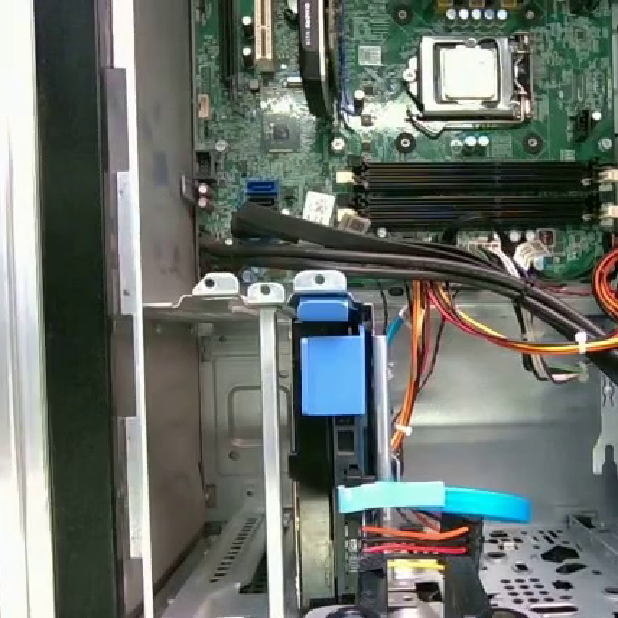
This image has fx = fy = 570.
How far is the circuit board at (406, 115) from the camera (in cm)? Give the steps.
True size ≈ 24.3 cm
Edge pixels: (196, 119), (612, 112)
Apparent size = √((612 − 196)² + (119 − 112)²) = 416 px
Depth = focal length × true size ÷ apparent size = 570 × 24.3 ÷ 416 = 33.3 cm
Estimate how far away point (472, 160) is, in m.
0.329
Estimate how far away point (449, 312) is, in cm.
27.0
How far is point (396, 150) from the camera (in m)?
0.329
